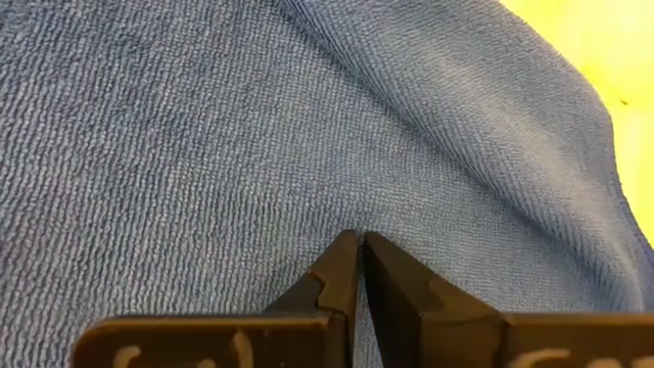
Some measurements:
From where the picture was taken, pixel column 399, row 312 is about 6.8 centimetres away.
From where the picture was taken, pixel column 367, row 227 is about 10.8 centimetres away.
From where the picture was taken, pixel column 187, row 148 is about 9.5 centimetres away.
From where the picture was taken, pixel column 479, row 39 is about 12.5 centimetres away.
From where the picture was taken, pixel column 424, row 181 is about 11.7 centimetres away.
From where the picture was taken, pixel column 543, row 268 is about 12.9 centimetres away.
